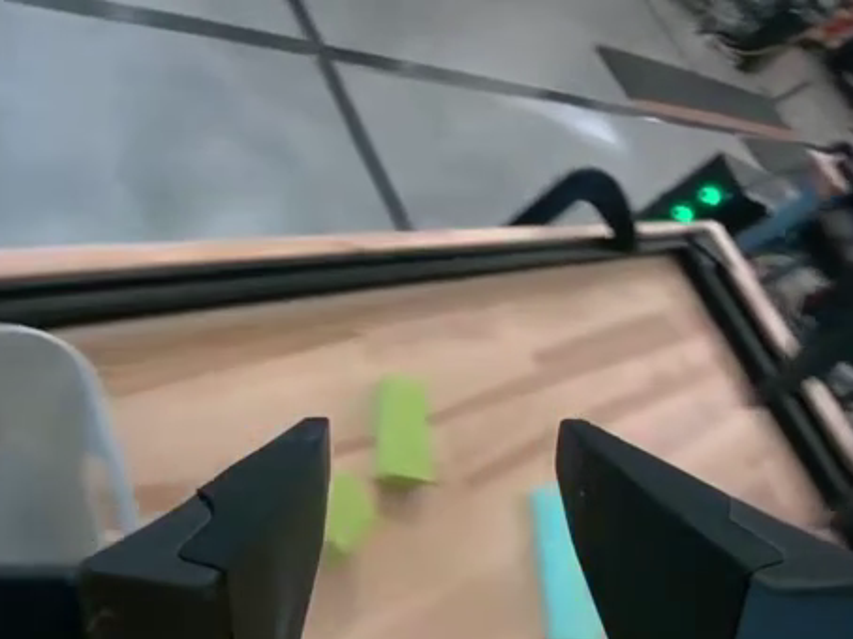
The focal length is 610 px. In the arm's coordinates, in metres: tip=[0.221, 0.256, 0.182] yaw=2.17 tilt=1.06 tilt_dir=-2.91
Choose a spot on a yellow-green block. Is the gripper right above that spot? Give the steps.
Yellow-green block: at (404, 435)
Going straight down, the gripper lands at: (170, 624)
Error right in the image ≈ 0.105 m
Error up in the image ≈ 0.106 m
Image right, in the arm's axes = (cos(yaw), sin(yaw)) = (cos(2.17), sin(2.17)) = (-0.564, 0.826)
Image up, in the arm's axes = (-sin(yaw), cos(yaw)) = (-0.826, -0.564)
Move = error right × image right + error up × image up = 0.105 × (-0.564, 0.826) + 0.106 × (-0.826, -0.564) = (-0.147, 0.027) m
New position = tip + move = (0.221, 0.256) + (-0.147, 0.027) = (0.074, 0.283) m
Length of the move = √((-0.147)² + 0.027²) = 0.149 m
Lined up (within 0.02 m)? 0.149 ≥ 0.02, so no
